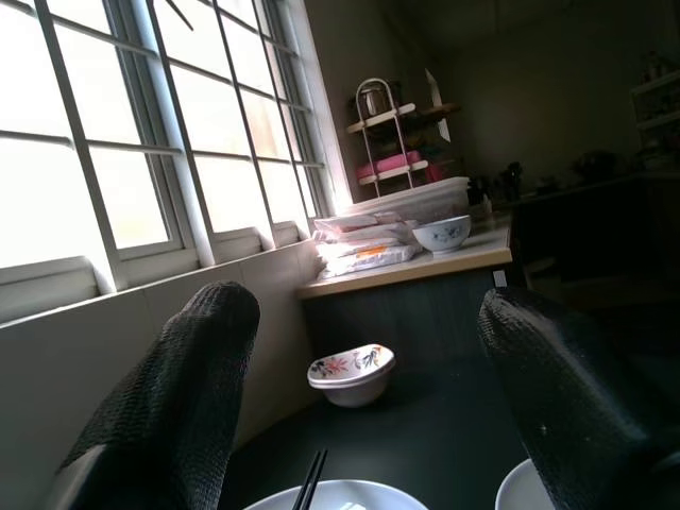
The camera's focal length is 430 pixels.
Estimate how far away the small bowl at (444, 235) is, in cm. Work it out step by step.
Physical size ≈ 9.5 cm
Opposite edges: (420, 242), (469, 230)
Size in the image = √((469 - 420)² + (242 - 230)²) = 50 px
Depth = focal length × physical size / size in the image = 430 × 9.5 / 50 = 81.7 cm
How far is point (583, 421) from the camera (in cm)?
6.3
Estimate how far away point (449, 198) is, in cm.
95.5
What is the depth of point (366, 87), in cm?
126.5
